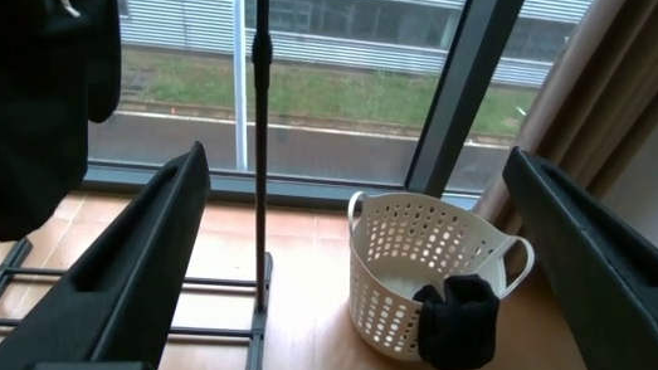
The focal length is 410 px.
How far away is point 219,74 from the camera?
1.28 m

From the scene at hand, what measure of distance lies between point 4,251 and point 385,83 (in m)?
1.32

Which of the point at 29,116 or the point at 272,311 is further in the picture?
the point at 272,311

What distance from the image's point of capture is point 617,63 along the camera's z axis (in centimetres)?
91.0

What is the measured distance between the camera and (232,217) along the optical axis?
4.885ft

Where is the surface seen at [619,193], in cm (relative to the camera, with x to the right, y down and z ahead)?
(86.4, 2.4, 120.0)

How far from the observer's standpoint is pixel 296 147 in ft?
4.88

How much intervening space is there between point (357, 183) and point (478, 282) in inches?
27.97

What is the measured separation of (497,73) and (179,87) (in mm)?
1004

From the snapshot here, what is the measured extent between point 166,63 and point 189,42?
110 mm

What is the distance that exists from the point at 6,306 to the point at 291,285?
0.81 meters

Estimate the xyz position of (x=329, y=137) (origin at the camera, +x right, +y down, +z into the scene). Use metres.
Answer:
(0.001, -0.169, 1.459)

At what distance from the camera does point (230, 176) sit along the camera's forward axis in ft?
5.07

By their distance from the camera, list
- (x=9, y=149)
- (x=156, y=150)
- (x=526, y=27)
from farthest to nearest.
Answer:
(x=156, y=150) → (x=526, y=27) → (x=9, y=149)

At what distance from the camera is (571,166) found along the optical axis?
112.0 cm

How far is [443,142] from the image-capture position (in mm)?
1266

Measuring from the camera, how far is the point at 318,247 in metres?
1.45

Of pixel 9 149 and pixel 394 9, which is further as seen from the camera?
pixel 394 9

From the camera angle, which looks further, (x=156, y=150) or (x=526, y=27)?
(x=156, y=150)

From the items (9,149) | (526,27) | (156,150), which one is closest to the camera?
(9,149)

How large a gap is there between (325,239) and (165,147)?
669 mm

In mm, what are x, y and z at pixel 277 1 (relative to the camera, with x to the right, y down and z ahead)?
(-143, -510, 1125)

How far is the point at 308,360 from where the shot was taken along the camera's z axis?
115.2 centimetres
